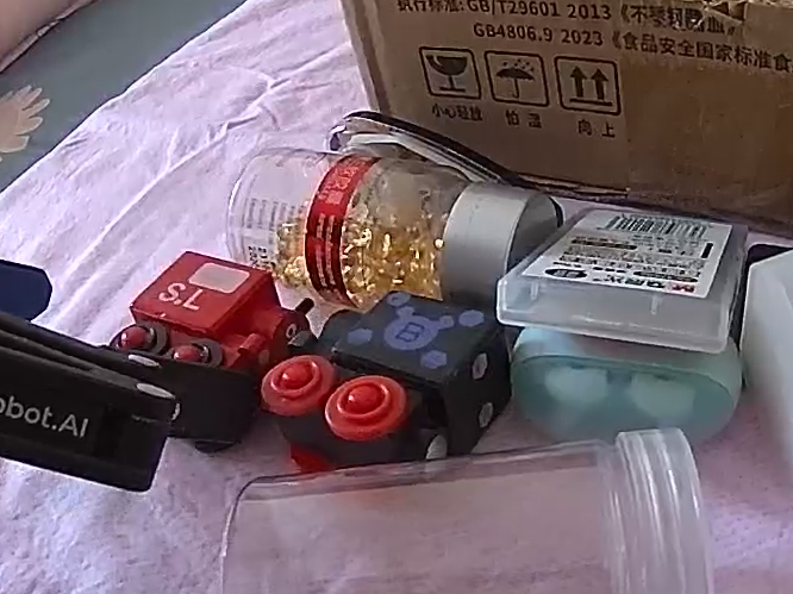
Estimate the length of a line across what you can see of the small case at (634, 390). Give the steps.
Actual span ≈ 5.6 cm
Edges: (513, 380), (739, 399)
Span in pixels = sqrt((739 - 513)^2 + (399 - 380)^2) = 227 px
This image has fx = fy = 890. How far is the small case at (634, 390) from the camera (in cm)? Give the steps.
Depth = focal length * actual span / span in pixels = 890 * 5.6 / 227 = 22.0 cm
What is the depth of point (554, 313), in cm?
20.5
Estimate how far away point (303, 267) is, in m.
0.251
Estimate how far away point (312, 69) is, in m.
0.383
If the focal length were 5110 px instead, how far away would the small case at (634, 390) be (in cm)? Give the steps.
Depth = focal length * actual span / span in pixels = 5110 * 5.6 / 227 = 126.1 cm
